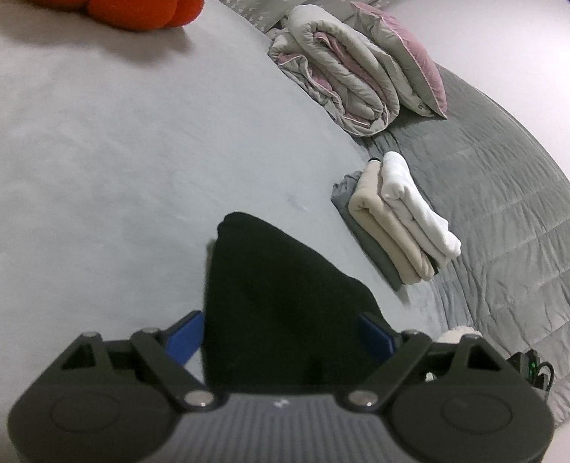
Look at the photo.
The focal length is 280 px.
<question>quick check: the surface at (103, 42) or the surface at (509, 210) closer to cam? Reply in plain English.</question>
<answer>Should be the surface at (103, 42).</answer>
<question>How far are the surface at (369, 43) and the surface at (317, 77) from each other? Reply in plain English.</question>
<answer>Looks like 27.3 centimeters.</answer>
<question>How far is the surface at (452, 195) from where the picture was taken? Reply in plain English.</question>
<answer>Roughly 81.7 centimeters from the viewpoint.</answer>
